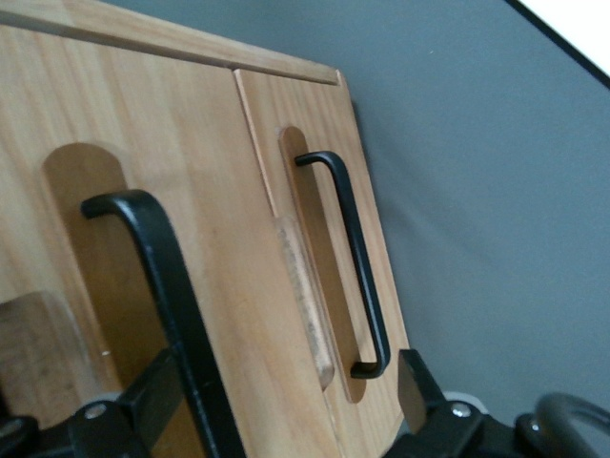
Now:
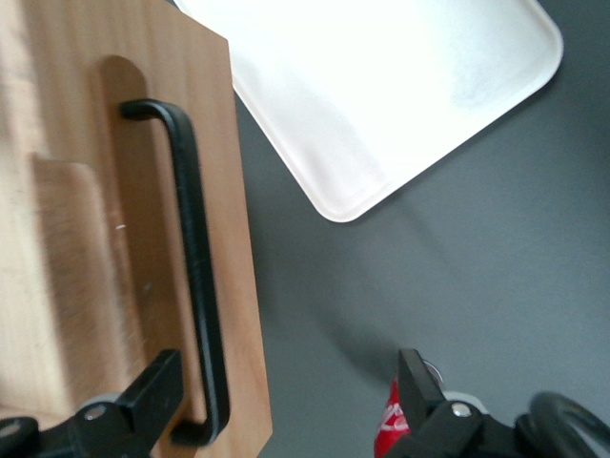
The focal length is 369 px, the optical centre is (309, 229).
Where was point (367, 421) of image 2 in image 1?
out of view
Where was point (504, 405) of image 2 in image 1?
out of view
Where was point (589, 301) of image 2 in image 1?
out of view
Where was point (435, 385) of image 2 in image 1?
on the gripper
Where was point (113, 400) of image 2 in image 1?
on the gripper
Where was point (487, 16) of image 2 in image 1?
out of view
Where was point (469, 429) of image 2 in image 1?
on the gripper
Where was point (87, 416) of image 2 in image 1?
on the gripper
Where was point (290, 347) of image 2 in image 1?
out of view
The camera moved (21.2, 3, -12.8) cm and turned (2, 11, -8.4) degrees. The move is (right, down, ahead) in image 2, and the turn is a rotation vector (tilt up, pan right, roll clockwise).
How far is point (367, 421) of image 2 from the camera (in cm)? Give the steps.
In image 1: out of view, so can't triangulate
Depth: about 44.7 cm
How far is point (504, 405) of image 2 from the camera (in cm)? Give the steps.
In image 1: out of view, so can't triangulate
Depth: about 38.7 cm
